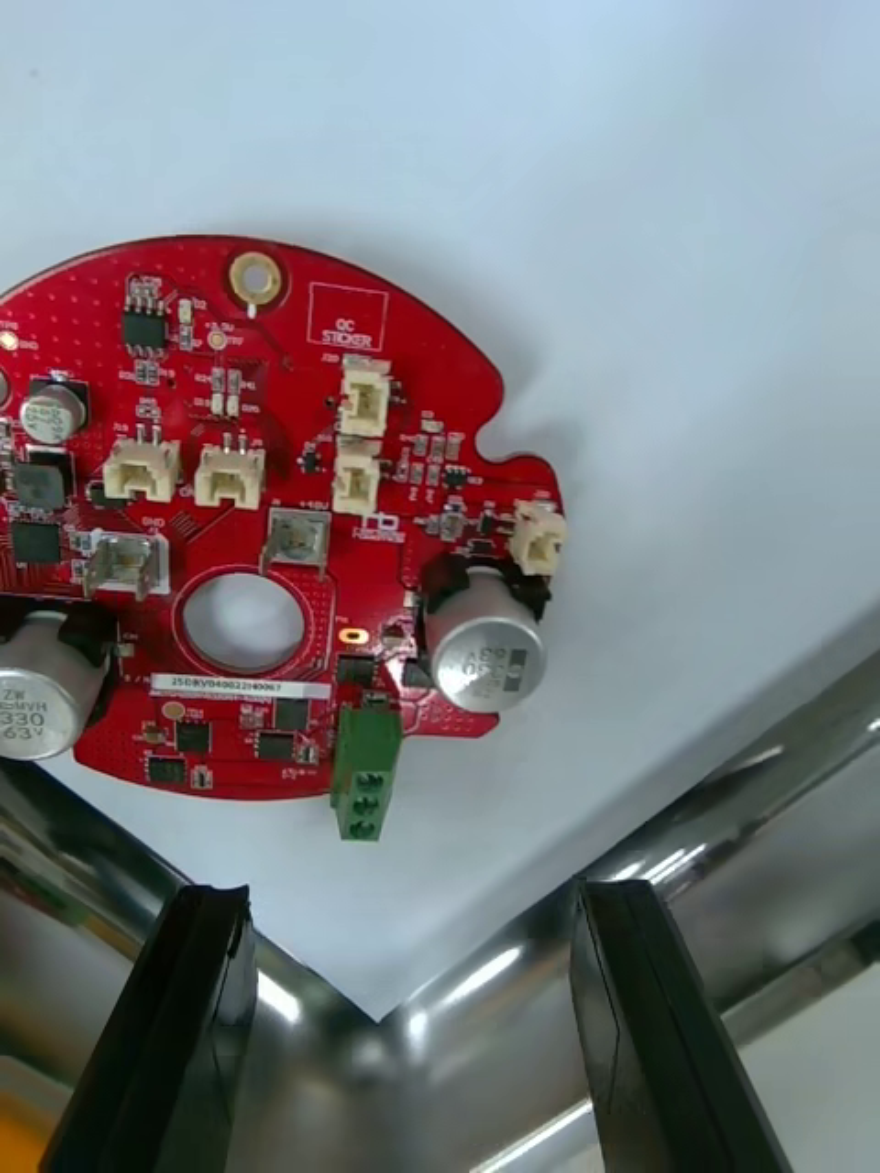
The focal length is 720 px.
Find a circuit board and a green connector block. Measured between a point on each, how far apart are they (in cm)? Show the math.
Circuit board: at (330, 437), depth ≈ 9.6 cm
Green connector block: at (367, 752), depth ≈ 11.2 cm
Gap in the image plane ≈ 4.6 cm
Depth gap = 11.2 - 9.6 = 1.6 cm
Distance = √(gap in the image plane² + depth gap²) = √(4.6² + 1.6²) = 4.9 cm
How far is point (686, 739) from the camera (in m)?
0.14
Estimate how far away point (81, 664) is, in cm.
9.8
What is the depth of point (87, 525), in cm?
9.9
